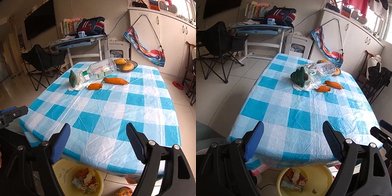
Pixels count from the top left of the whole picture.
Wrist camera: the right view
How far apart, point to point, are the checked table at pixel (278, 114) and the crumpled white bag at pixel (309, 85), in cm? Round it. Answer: roughly 15 cm
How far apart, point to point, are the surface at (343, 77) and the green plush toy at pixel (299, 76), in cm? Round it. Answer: roughly 31 cm
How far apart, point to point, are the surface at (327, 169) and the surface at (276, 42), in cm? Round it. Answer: roughly 159 cm
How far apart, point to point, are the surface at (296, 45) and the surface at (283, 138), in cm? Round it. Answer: roughly 128 cm
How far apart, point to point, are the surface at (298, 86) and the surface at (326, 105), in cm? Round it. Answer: roughly 11 cm
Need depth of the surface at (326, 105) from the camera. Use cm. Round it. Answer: Roughly 28 cm.
